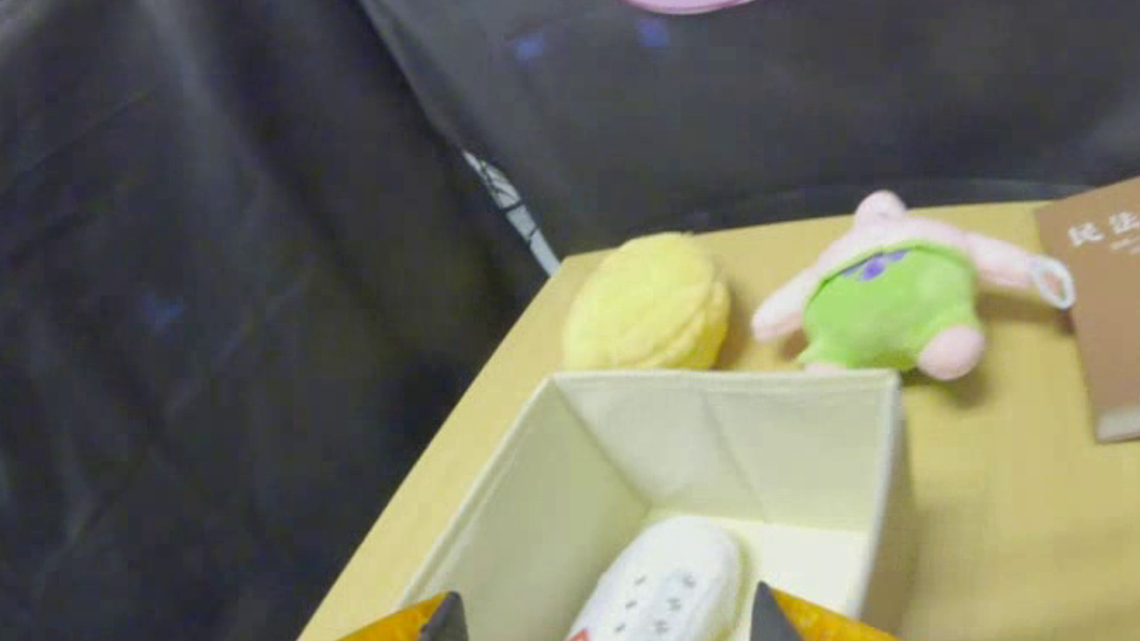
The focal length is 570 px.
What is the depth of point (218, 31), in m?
0.453
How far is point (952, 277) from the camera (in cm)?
32.3
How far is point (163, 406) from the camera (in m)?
0.486
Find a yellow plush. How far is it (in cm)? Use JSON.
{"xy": [646, 315], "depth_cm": 47.2}
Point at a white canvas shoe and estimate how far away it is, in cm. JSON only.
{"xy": [655, 617], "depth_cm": 27.3}
